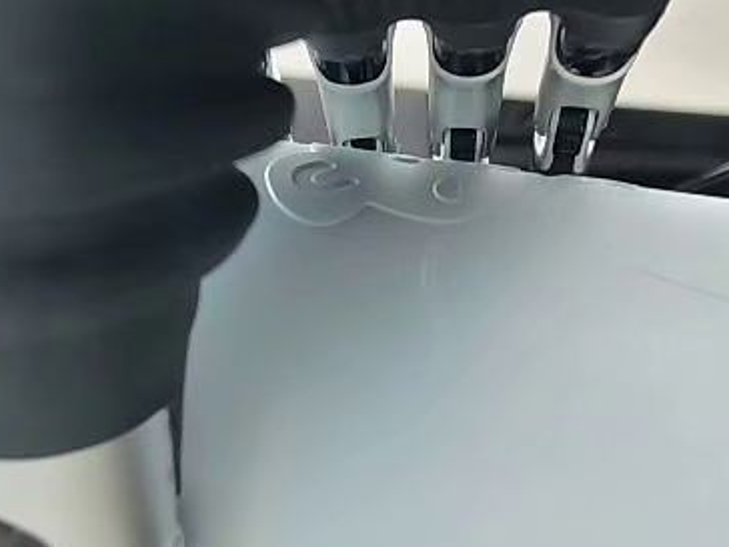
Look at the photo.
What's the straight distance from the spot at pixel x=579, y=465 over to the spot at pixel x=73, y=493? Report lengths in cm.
7.7
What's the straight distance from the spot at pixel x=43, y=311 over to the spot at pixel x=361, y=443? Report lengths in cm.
5.8
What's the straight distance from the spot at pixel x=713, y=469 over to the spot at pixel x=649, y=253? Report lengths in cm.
3.9
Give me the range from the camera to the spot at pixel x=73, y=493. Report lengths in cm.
6.8
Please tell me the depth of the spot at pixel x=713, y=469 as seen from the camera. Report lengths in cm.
10.6
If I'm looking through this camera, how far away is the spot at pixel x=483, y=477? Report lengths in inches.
4.1
